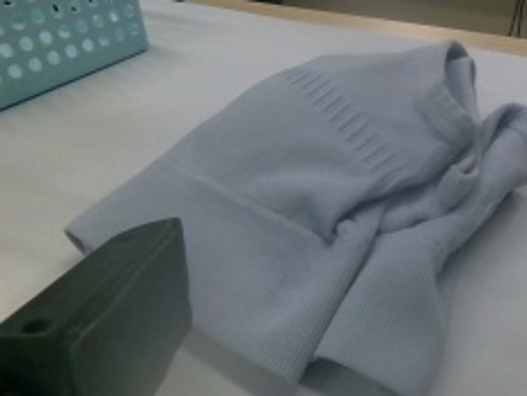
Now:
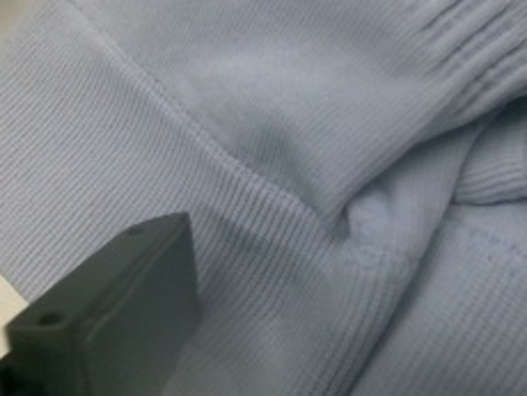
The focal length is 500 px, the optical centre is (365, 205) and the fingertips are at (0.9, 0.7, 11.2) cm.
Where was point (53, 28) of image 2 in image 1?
[168, 173]
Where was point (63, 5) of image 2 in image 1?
[174, 164]
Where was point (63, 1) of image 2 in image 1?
[173, 162]
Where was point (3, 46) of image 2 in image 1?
[137, 183]
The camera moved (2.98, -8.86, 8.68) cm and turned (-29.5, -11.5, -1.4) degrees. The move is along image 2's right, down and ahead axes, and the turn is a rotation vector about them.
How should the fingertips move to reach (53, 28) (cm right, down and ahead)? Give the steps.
Match in image 1: (168, 173)
Lens distortion: small
Without the rotation = (168, 173) rotated by (29.5, 11.5, 1.4) degrees = (258, -115)
Parallax in x = 258 − 53 = 205 px
Pixels from centre = 258 − 365 = -107 px
Depth = (focal length × move right − pixels from centre × move ahead) / parallax = (500 × 2.98 − (-107) × 8.68) / 205 = (1490 − (-928.76)) / 205 = 2418.76 / 205 = 11.8 cm
Right of the camera = (x − centre x) × depth / focal length = (53 − 365) × 11.8 / 500 = -7.4 cm
Down from the camera = (y − centre y) × depth / focal length = (28 − 205) × 11.8 / 500 = -4.2 cm
Offset = (right, down, depth) − fingertips = (-7.4, -4.2, 11.8) − (0.9, 0.7, 11.2) = (-8.3, -4.9, 0.6) cm
If I closed now, would that point be between the fingertips? no
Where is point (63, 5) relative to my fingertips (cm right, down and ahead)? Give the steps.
Match in image 1: (174, 164)
Lens distortion: small
Without the rotation = (174, 164) rotated by (29.5, 11.5, 1.4) degrees = (263, -128)
Parallax in x = 263 − 63 = 200 px
Pixels from centre = 263 − 365 = -102 px
Depth = (focal length × move right − pixels from centre × move ahead) / parallax = (500 × 2.98 − (-102) × 8.68) / 200 = (1490 − (-885.36)) / 200 = 2375.36 / 200 = 11.9 cm
Right of the camera = (x − centre x) × depth / focal length = (63 − 365) × 11.9 / 500 = -7.2 cm
Down from the camera = (y − centre y) × depth / focal length = (5 − 205) × 11.9 / 500 = -4.8 cm
Offset = (right, down, depth) − fingertips = (-7.2, -4.8, 11.9) − (0.9, 0.7, 11.2) = (-8.1, -5.5, 0.7) cm
If I closed now, would that point be between the fingertips? no
